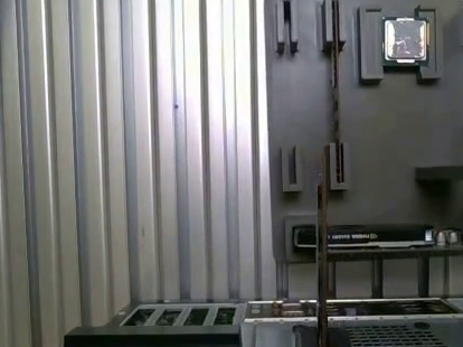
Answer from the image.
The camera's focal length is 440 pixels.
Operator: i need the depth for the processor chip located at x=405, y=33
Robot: 33.5 cm
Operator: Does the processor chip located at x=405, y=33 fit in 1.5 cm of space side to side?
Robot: no
